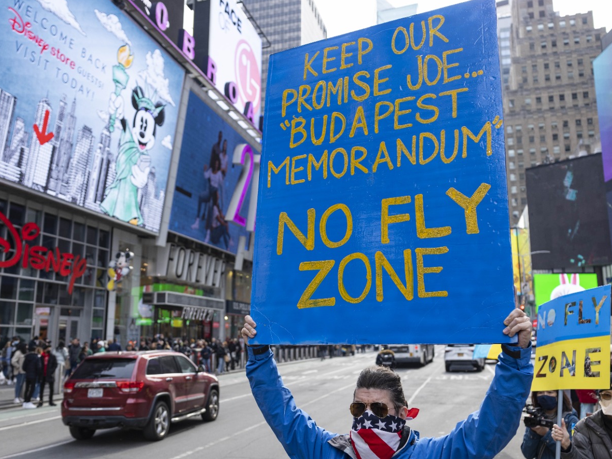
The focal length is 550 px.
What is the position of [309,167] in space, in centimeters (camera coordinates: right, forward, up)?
(2, 319, 36)

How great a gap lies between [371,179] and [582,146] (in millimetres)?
80922

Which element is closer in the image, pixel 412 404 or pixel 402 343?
pixel 402 343

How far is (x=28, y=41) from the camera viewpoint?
68.6ft

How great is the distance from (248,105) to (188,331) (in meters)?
18.7

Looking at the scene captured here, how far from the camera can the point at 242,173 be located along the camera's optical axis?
42.3 meters

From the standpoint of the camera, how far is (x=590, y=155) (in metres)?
54.5

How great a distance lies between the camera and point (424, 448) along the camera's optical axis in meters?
2.36

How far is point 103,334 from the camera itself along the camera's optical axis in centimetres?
3027

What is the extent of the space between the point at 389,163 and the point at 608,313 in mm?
2391

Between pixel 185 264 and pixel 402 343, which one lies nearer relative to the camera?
pixel 402 343

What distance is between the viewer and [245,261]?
48.8 metres

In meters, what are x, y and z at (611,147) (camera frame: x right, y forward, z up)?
(21.57, 39.52, 5.77)

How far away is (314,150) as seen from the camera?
323 cm

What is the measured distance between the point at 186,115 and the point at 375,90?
32292 mm

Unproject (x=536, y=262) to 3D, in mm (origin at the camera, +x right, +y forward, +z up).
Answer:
(23545, 56596, -3357)

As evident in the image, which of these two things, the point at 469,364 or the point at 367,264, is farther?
the point at 469,364

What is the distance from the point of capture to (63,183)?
24.1m

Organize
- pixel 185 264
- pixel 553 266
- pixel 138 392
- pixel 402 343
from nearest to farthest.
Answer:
pixel 402 343, pixel 138 392, pixel 185 264, pixel 553 266

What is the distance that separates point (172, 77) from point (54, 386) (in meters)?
19.4

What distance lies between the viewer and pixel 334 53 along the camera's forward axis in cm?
337

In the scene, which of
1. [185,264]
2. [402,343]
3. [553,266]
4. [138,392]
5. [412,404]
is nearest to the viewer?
[402,343]

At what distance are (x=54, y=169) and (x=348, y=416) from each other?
17.2m
